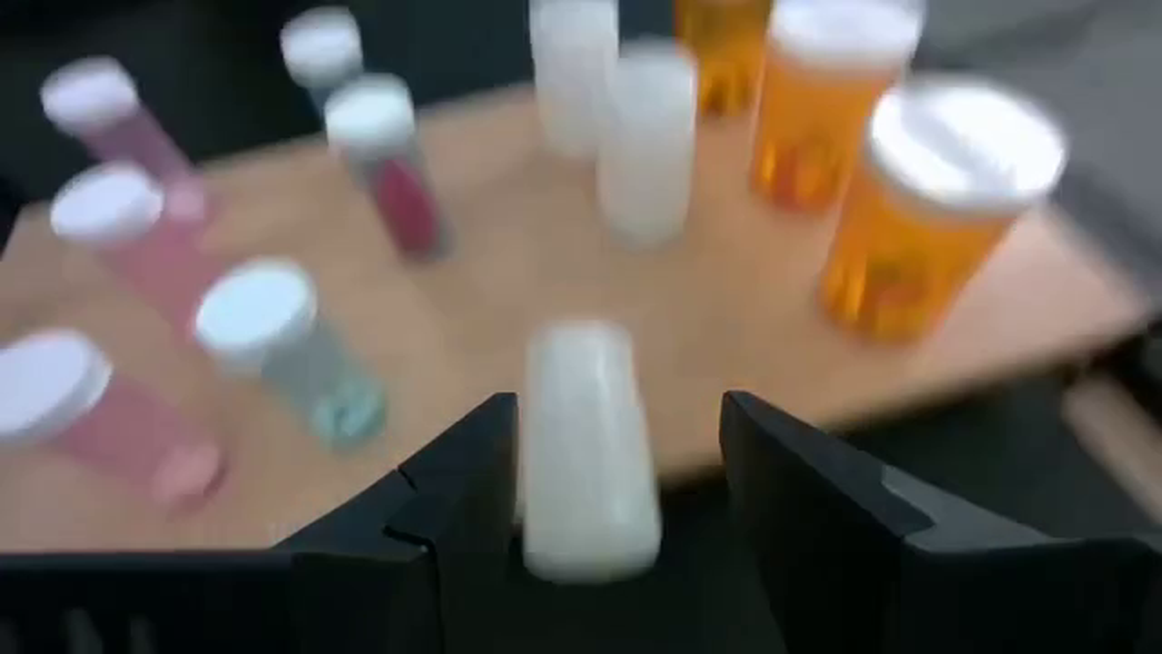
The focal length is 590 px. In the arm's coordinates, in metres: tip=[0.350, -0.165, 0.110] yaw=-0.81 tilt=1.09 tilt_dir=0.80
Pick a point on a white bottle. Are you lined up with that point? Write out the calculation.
White bottle: pixel (585, 451)
Going straight down, the gripper lands at: (632, 507)
Offset right in the picture ≈ -0.011 m
Offset up in the picture ≈ 0.013 m
Picture right, in the arm's axes = (cos(yaw), sin(yaw)) = (cos(-0.81), sin(-0.81)) = (0.689, -0.724)
Picture up, in the arm's axes = (-sin(yaw), cos(yaw)) = (0.724, 0.689)
Move = offset right · picture right + offset up · picture up = -0.011 · (0.689, -0.724) + 0.013 · (0.724, 0.689) = (0.002, 0.017) m
Target = tip + move = (0.350, -0.165) + (0.002, 0.017) = (0.352, -0.148) m
Distance to move = √(0.002² + 0.017²) = 0.017 m
Lined up (within 0.02 m)? 0.017 < 0.02, so yes
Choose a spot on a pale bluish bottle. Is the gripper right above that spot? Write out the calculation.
Pale bluish bottle: pixel (291, 346)
Going straight down, the gripper lands at: (632, 507)
Offset right in the picture ≈ -0.079 m
Offset up in the picture ≈ 0.030 m
Picture right, in the arm's axes = (cos(yaw), sin(yaw)) = (cos(-0.81), sin(-0.81)) = (0.689, -0.724)
Picture up, in the arm's axes = (-sin(yaw), cos(yaw)) = (0.724, 0.689)
Move = offset right · picture right + offset up · picture up = -0.079 · (0.689, -0.724) + 0.030 · (0.724, 0.689) = (-0.033, 0.078) m
Target = tip + move = (0.350, -0.165) + (-0.033, 0.078) = (0.317, -0.087) m
Distance to move = √((-0.033)² + 0.078²) = 0.085 m
Lined up (within 0.02 m)? 0.085 ≥ 0.02, so no
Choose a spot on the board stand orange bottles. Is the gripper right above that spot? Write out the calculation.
Board stand orange bottles: pixel (935, 206)
Going straight down, the gripper lands at: (632, 507)
Offset right in the picture ≈ 0.075 m
Offset up in the picture ≈ 0.056 m
Picture right, in the arm's axes = (cos(yaw), sin(yaw)) = (cos(-0.81), sin(-0.81)) = (0.689, -0.724)
Picture up, in the arm's axes = (-sin(yaw), cos(yaw)) = (0.724, 0.689)
Move = offset right · picture right + offset up · picture up = 0.075 · (0.689, -0.724) + 0.056 · (0.724, 0.689) = (0.092, -0.016) m
Target = tip + move = (0.350, -0.165) + (0.092, -0.016) = (0.442, -0.181) m
Distance to move = √(0.092² + (-0.016)²) = 0.093 m
Lined up (within 0.02 m)? 0.093 ≥ 0.02, so no
